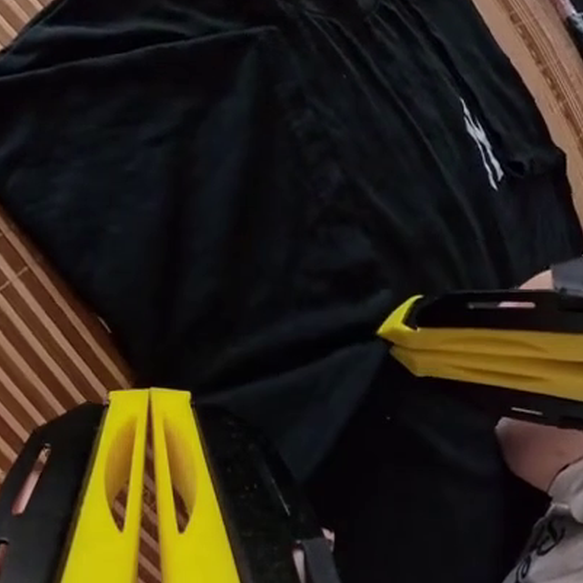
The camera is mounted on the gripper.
Could you estimate how far the spot at pixel (96, 70) is from the camera?
225 mm.
Now determine: the spot at pixel (105, 239) or the spot at pixel (433, 543), which is farther from the camera?
The spot at pixel (433, 543).
Distance of the spot at pixel (70, 31) from the lens?
219 mm.
